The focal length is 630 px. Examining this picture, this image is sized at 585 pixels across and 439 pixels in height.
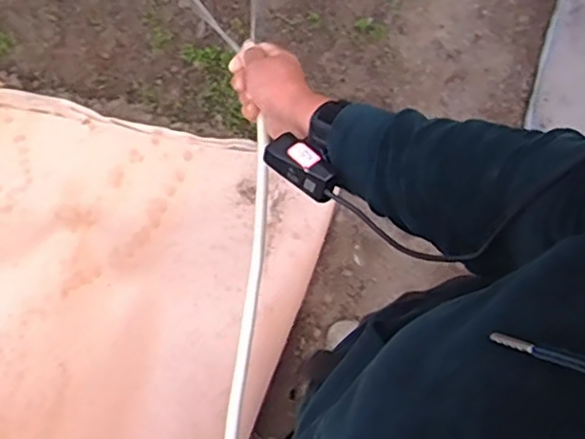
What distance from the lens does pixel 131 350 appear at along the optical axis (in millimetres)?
1322

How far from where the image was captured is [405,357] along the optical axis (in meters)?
0.324

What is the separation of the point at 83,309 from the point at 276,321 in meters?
0.428

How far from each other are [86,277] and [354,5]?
972 millimetres

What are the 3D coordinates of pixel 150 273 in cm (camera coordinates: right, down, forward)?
(-31.6, 11.9, 141.4)

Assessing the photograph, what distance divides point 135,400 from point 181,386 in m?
0.098

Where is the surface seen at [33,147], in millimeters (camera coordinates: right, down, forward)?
(-650, -180, 1599)

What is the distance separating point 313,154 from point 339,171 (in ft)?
0.090

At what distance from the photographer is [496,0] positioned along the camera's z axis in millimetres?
1667

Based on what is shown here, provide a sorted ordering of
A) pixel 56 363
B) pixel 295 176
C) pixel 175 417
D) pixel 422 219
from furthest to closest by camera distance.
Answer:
pixel 56 363 → pixel 175 417 → pixel 295 176 → pixel 422 219

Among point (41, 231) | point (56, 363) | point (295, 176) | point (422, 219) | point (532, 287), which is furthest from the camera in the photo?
point (41, 231)

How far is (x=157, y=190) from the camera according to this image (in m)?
1.560

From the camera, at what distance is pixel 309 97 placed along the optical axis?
0.601 m

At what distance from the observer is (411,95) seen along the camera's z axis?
1.633 meters

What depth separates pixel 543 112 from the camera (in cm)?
161.3

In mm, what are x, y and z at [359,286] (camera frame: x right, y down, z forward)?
(158, 157, 1485)

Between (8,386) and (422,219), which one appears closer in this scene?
(422,219)

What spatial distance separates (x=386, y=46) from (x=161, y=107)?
0.602m

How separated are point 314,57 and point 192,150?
1.422 ft

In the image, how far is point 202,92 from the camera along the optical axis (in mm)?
1610

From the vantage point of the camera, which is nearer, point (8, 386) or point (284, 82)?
point (284, 82)

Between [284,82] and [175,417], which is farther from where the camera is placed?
[175,417]

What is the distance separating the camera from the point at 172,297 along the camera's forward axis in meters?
1.344
